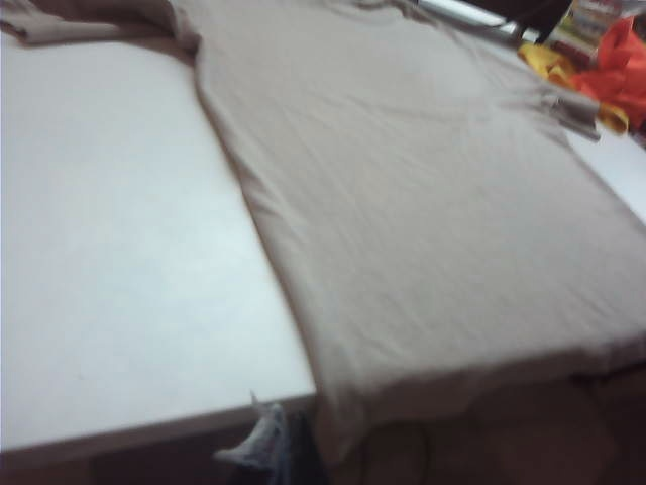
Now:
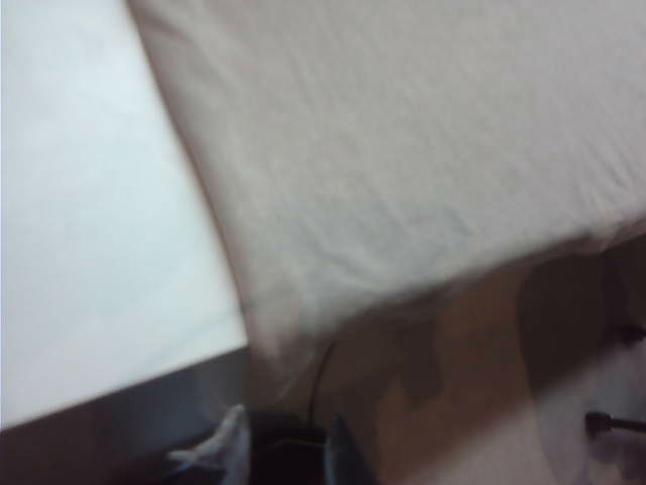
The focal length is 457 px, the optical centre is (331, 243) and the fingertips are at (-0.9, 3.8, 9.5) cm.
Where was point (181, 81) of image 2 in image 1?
[275, 237]
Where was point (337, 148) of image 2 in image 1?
[370, 277]
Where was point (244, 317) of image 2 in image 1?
[314, 373]
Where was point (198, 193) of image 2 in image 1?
[284, 295]
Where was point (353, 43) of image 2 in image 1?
[377, 221]
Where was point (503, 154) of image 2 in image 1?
[494, 288]
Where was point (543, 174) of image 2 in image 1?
[530, 303]
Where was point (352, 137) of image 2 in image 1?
[379, 273]
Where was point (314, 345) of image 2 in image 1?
[363, 403]
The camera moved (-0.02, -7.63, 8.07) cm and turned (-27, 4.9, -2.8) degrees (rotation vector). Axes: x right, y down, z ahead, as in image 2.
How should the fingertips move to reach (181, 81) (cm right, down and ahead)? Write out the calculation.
Same point in image 1: (275, 237)
Lens distortion: small
Without the rotation = (275, 237) rotated by (27, -4.9, 2.8) degrees = (230, -4)
Shift in y = -4 − 81 = -85 px
Pixels from centre = -4 − 243 = -247 px
Depth = (focal length × move down − pixels from centre × move ahead) / shift = (457 × (-7.63) − (-247) × 8.07) / (-85) = (-3486.91 − (-1993.29)) / (-85) = -1493.62 / (-85) = 17.6 cm
Right of the camera = (x − centre x) × depth / focal length = (181 − 331) × 17.6 / 457 = -5.8 cm
Down from the camera = (y − centre y) × depth / focal length = (81 − 243) × 17.6 / 457 = -6.2 cm
From the fingertips = (right, down, depth) − fingertips = (-5.8, -6.2, 17.6) − (-0.9, 3.8, 9.5) = (-4.9, -10.0, 8.1) cm
Between the fingers? no
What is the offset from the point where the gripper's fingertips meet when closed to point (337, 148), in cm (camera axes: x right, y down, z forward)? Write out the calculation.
Same point in image 1: (370, 277)
Lens distortion: small
Without the rotation = (370, 277) rotated by (27, -4.9, 2.8) degrees = (335, 53)
Shift in y = 53 − 148 = -95 px
Pixels from centre = 53 − 243 = -190 px
Depth = (focal length × move down − pixels from centre × move ahead) / shift = (457 × (-7.63) − (-190) × 8.07) / (-95) = (-3486.91 − (-1533.3)) / (-95) = -1953.61 / (-95) = 20.6 cm
Right of the camera = (x − centre x) × depth / focal length = (337 − 331) × 20.6 / 457 = 0.3 cm
Down from the camera = (y − centre y) × depth / focal length = (148 − 243) × 20.6 / 457 = -4.3 cm
From the fingertips = (right, down, depth) − fingertips = (0.3, -4.3, 20.6) − (-0.9, 3.8, 9.5) = (1.2, -8.1, 11.1) cm
Between the fingers? no
